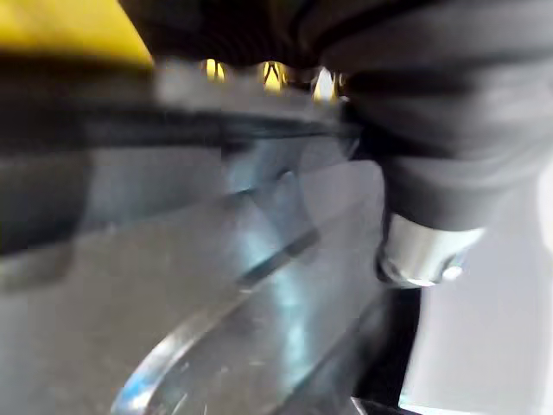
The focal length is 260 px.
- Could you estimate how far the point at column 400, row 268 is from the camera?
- 7.6 cm
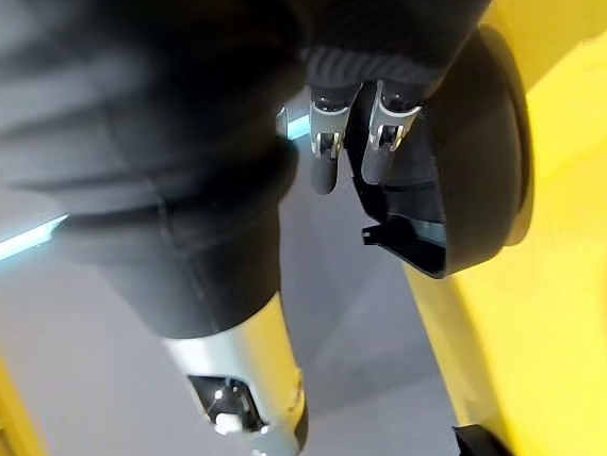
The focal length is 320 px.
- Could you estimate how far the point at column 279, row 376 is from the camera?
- 9.0 cm
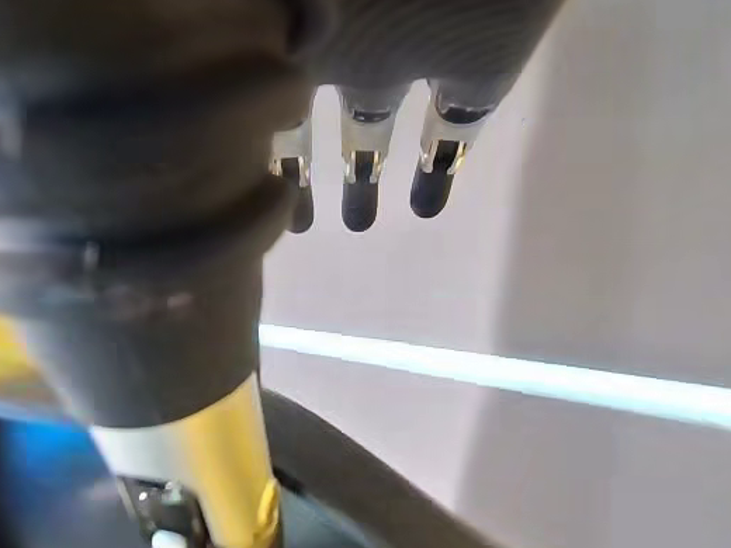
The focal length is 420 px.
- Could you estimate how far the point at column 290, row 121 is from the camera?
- 6.6 cm
